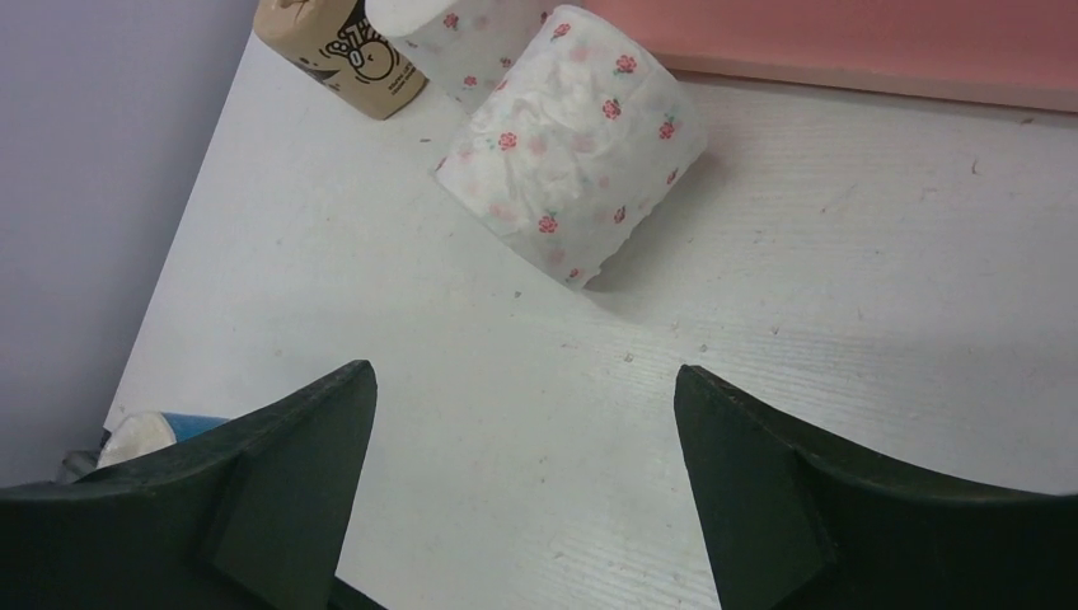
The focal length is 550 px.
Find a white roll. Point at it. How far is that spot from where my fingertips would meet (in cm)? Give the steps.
Where the fingertips would meet: pixel (523, 372), depth: about 14.9 cm
White roll: pixel (581, 140), depth: about 26.6 cm
Forward = object depth - fingertip depth = 26.6 - 14.9 = 11.7 cm
Right of the fingertips: about 2.6 cm
Down from the fingertips: about -9.7 cm
Straight-line distance = sqrt(forward^2 + right^2 + down^2) = sqrt(11.7^2 + 2.6^2 + (-9.7)^2) = 15.4 cm
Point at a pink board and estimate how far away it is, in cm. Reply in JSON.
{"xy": [985, 51], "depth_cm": 24.4}
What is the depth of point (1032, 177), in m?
0.244
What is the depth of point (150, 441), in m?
0.372
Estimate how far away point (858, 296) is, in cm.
26.8
